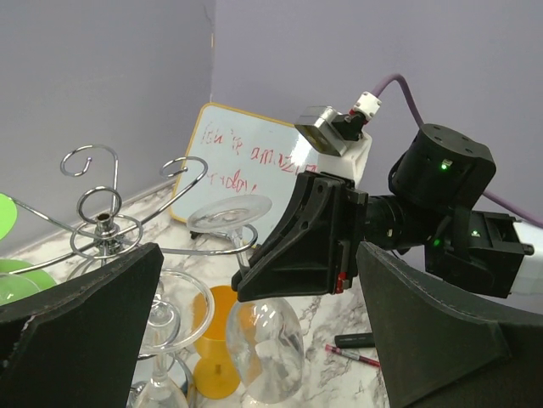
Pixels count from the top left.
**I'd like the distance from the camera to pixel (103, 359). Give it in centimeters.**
9.8cm

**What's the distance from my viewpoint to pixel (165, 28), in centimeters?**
70.2cm

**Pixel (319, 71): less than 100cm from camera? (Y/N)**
Y

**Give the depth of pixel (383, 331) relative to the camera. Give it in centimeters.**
11.6cm

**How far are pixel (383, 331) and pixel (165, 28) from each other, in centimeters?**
77.3cm

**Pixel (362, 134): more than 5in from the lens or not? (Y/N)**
Y

